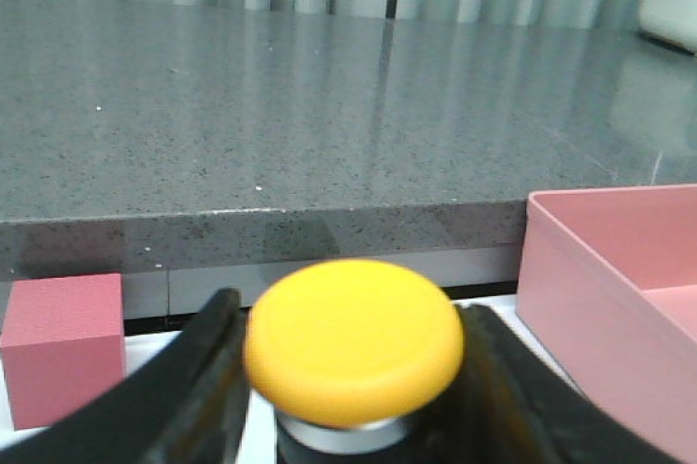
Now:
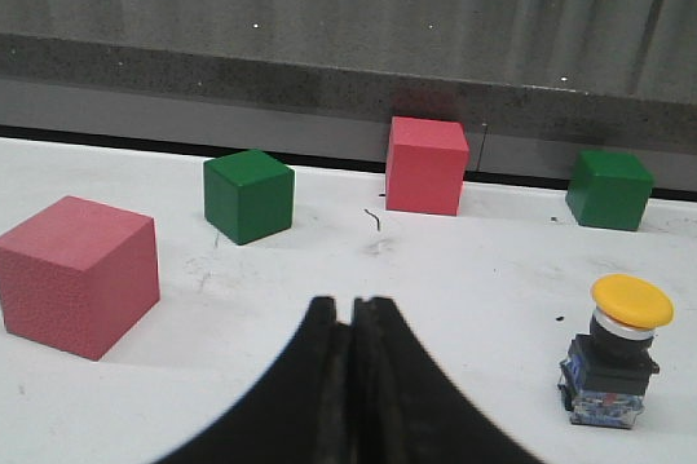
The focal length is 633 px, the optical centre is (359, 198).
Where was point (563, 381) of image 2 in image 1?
out of view
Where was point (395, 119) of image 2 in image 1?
[16, 287]
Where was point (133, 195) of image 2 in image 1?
out of view
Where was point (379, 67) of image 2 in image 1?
out of view
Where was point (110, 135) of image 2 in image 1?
out of view
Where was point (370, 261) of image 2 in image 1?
out of view
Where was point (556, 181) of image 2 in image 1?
hidden
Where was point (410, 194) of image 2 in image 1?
[46, 403]
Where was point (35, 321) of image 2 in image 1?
out of view
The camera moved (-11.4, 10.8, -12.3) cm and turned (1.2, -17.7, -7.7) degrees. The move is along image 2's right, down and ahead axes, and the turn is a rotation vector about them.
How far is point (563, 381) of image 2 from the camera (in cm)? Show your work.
In image 1: out of view, so can't triangulate
Estimated depth ≈ 35.7 cm
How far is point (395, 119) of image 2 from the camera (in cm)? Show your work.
In image 1: (16, 287)
Lens distortion: small
Without the rotation = (16, 287) rotated by (-1.2, 17.7, 7.7) degrees = (229, 261)
Parallax in x = 229 - 395 = -166 px
Pixels from centre = 229 - 359 = -130 px
Depth = (focal length * move right - pixels from centre * move ahead) / parallax = (633 * (-11.4) - (-130) * (-12.3)) / (-166) = (-7216.2 - 1599) / (-166) = -8815.2 / (-166) = 53.1 cm
